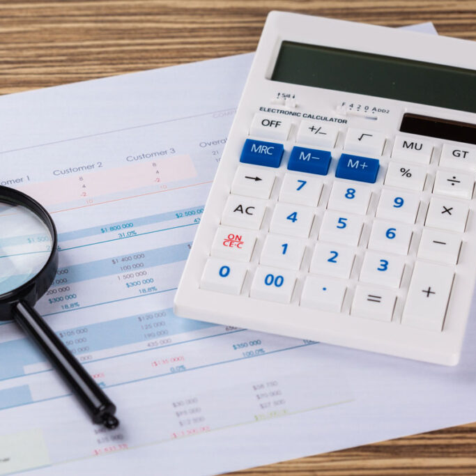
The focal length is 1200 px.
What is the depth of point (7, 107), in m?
0.54
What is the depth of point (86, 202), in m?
0.50
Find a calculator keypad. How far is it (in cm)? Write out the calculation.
Location: (344, 222)
Edges: (222, 218), (466, 225)
Span in pixels = sqrt((466 - 222)^2 + (225 - 218)^2) = 244 px
Physical span ≈ 9.4 cm
Distance from the camera = focal length * physical span / span in pixels = 1200 * 9.4 / 244 = 46.2 cm
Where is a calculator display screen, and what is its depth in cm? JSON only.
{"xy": [385, 78], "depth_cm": 51.1}
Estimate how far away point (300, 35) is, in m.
0.53
